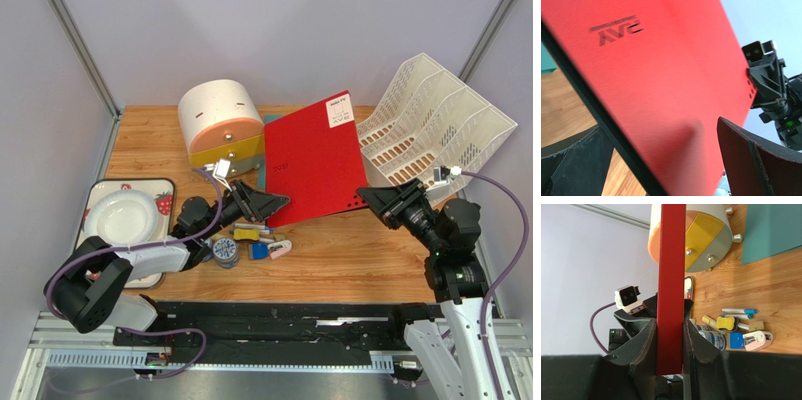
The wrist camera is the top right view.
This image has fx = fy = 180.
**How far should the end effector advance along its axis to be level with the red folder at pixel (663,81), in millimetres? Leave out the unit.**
7

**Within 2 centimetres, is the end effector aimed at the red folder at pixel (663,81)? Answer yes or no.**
No

